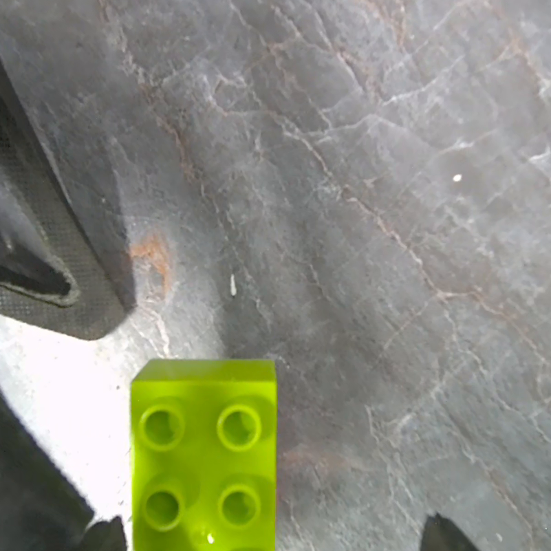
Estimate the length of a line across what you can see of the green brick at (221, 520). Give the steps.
Physical size ~ 3.0 cm
Edge pixels: (133, 520), (274, 520)
Apparent size = 274 - 133 = 141 px
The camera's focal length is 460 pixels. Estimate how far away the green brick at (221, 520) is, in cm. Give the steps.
Distance from the camera = focal length * physical size / apparent size = 460 * 3.0 / 141 = 9.8 cm
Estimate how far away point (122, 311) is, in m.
0.142
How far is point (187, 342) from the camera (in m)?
0.142
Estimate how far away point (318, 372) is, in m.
0.140
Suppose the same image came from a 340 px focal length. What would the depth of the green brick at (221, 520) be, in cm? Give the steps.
Distance from the camera = focal length * physical size / apparent size = 340 * 3.0 / 141 = 7.2 cm
